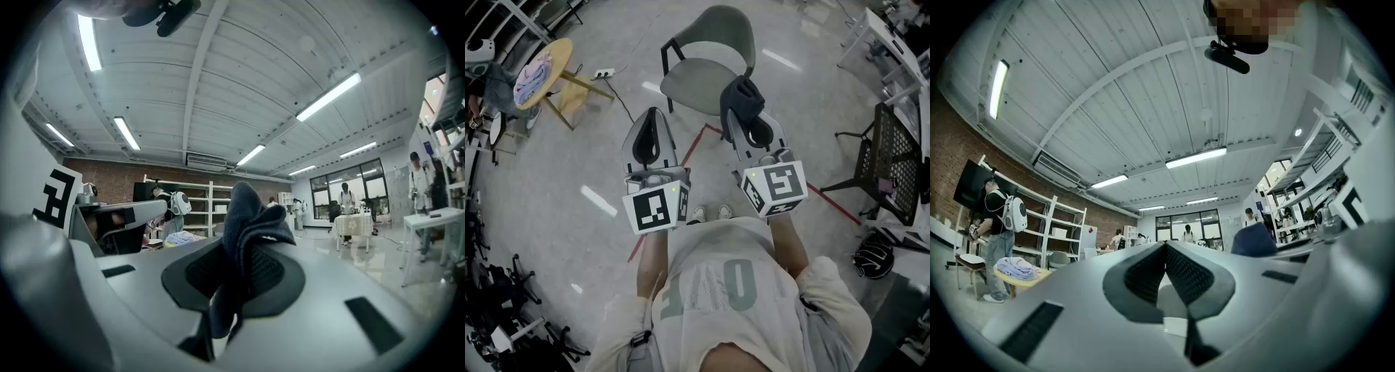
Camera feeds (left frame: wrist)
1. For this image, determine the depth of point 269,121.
83.6 inches
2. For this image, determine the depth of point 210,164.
140.6 inches
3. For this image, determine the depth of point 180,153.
128.8 inches
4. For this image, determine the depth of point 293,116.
75.2 inches
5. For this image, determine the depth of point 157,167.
133.1 inches
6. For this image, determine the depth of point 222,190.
160.9 inches
